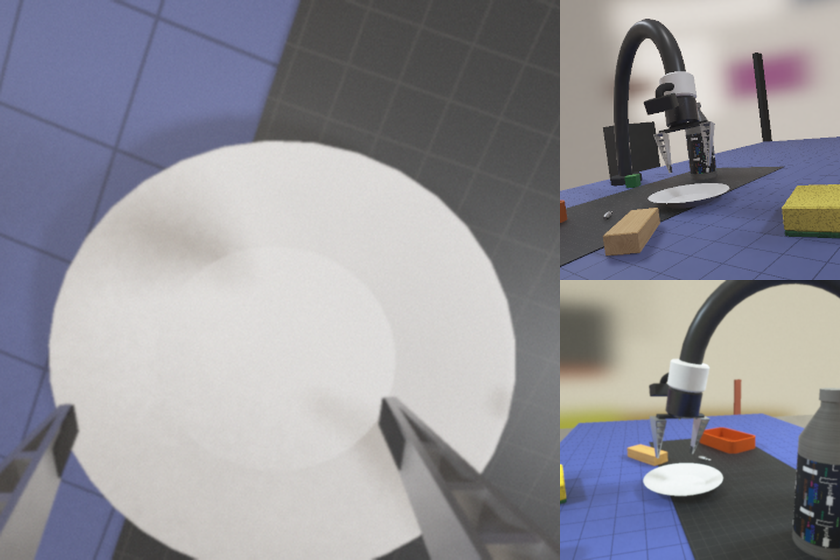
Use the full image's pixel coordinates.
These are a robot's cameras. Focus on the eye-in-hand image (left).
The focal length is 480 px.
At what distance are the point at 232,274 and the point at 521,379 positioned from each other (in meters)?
0.106

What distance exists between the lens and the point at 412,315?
0.162 metres

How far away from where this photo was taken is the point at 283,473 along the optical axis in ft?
0.584

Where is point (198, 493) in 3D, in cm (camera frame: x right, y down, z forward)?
(-3.0, 7.7, 17.3)

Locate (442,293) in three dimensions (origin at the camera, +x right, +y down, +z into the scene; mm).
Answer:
(50, 4, 156)

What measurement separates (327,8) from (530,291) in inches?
4.39

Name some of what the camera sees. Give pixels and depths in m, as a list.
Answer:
- plate [276,350]: 0.168 m

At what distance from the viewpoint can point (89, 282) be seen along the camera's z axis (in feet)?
0.491

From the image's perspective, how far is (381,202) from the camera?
0.147 metres

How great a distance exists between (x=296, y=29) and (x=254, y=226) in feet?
0.200

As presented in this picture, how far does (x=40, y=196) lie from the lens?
0.160 meters

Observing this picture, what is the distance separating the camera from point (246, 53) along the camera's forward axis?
5.99 inches

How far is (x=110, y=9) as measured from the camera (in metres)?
0.148

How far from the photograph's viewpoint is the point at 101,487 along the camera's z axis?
0.539 feet

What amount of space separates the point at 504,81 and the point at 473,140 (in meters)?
0.019
